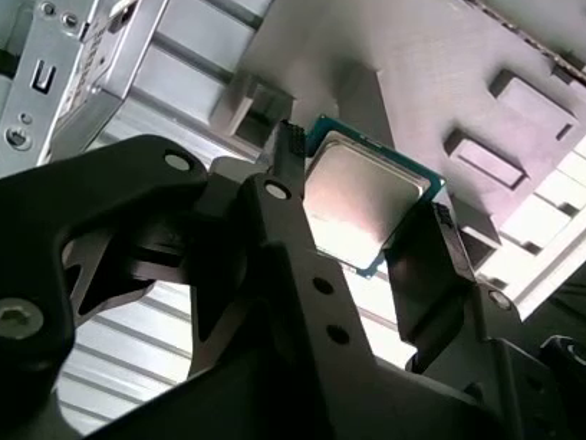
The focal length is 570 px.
Depth ordering question: the spot at pixel x=240, y=124 in front of the spot at pixel x=242, y=434 relative to the camera? No
Is the distance from the camera to the spot at pixel x=361, y=420 greater than the distance to the spot at pixel x=514, y=271? No
Distance of the spot at pixel x=435, y=189 from the lens in centimeters? Round it. 15 cm from the camera.
Depth reading at the spot at pixel x=163, y=344 in centimeters? Round it. About 49 cm from the camera.
Report the depth value at the spot at pixel x=468, y=5. Give it in centimeters. Round it. 32 cm.
